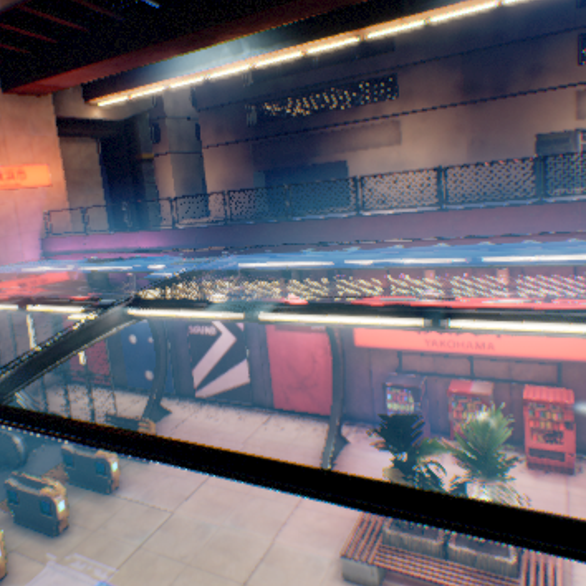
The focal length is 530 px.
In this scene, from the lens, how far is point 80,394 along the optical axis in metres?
23.2

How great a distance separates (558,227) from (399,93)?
23232 millimetres

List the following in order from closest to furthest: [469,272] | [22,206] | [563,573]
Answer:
[563,573]
[469,272]
[22,206]

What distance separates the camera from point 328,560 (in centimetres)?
1280

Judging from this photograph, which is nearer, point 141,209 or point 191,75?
point 191,75

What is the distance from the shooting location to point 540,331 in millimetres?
6173

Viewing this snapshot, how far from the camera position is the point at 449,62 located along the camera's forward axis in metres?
34.2

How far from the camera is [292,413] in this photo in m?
20.0

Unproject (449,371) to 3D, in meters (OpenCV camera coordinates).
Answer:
(4.59, 2.33, 17.54)

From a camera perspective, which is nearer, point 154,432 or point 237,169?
point 154,432

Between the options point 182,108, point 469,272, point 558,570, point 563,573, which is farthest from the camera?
point 182,108

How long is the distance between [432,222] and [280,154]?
25.5m

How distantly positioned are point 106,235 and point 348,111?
2188 centimetres

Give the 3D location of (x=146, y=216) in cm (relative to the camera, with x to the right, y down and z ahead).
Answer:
(-941, -495, 3240)

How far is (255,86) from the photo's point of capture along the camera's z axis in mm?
39269

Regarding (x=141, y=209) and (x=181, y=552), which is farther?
(x=141, y=209)

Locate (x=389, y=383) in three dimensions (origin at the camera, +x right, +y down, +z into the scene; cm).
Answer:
(280, 270, 1728)

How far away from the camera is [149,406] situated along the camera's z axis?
19722mm

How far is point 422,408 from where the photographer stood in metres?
17.4

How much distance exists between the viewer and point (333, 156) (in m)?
38.4

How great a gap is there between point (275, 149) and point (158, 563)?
3260cm

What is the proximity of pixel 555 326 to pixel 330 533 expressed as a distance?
972cm

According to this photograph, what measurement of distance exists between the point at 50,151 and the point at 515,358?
69.8 feet
